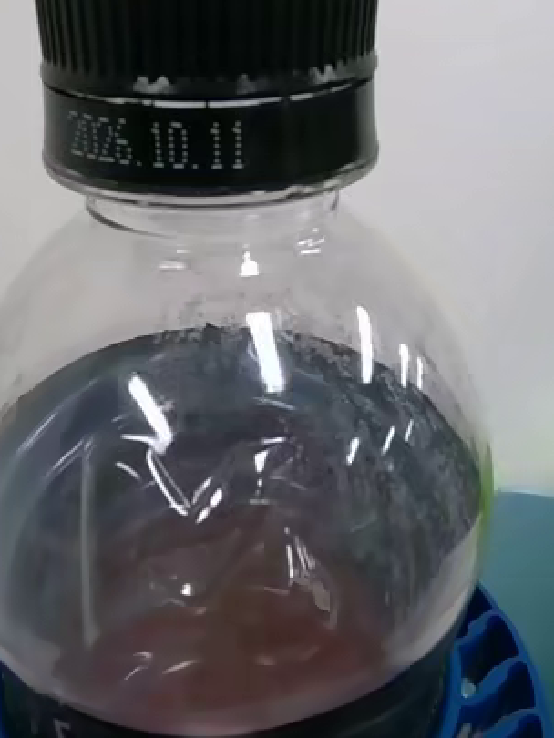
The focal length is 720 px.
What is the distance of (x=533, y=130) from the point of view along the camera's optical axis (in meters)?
0.322

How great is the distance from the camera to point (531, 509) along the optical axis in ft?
1.241

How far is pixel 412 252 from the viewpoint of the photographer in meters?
0.313

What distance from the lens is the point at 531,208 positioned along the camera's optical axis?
0.338 m

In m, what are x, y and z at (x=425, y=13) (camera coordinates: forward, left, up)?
(0.275, -0.057, 0.137)

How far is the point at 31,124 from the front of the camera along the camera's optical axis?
0.223 metres

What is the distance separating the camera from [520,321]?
363 millimetres

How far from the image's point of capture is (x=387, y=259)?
11.88 inches

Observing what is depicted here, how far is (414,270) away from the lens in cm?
31.7

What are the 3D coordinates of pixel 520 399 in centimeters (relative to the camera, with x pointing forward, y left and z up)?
(38.6, -12.8, -1.6)

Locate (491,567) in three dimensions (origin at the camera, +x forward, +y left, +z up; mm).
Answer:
(392, -114, -106)

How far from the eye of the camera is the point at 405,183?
0.297 metres
